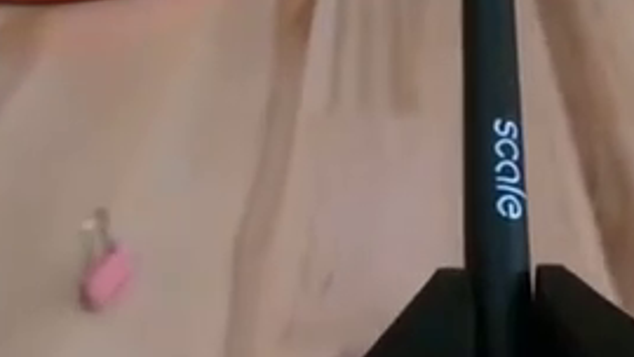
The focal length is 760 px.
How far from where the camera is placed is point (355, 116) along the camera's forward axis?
249 mm

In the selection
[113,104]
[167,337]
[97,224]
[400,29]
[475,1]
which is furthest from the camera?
[400,29]

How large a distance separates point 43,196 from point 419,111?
0.116 meters

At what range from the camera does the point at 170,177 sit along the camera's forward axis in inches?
9.16

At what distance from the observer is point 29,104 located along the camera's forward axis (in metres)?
0.264

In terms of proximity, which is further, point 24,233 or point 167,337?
point 24,233

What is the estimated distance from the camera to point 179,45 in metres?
0.286

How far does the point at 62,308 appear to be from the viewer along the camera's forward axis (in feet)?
0.650

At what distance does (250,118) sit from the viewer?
251 millimetres

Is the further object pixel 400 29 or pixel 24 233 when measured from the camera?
pixel 400 29

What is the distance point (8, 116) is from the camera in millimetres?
260

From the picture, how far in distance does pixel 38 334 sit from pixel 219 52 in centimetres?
12.6

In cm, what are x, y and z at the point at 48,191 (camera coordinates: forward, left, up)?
(23.1, 7.6, -0.4)

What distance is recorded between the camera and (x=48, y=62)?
282 mm

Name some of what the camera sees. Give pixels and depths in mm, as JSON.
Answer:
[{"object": "black pen", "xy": [484, 99], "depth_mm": 111}]

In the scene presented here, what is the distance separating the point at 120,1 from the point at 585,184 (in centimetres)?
19.7

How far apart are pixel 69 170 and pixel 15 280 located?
0.042m

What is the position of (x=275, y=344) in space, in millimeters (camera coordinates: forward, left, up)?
(185, 9, -39)
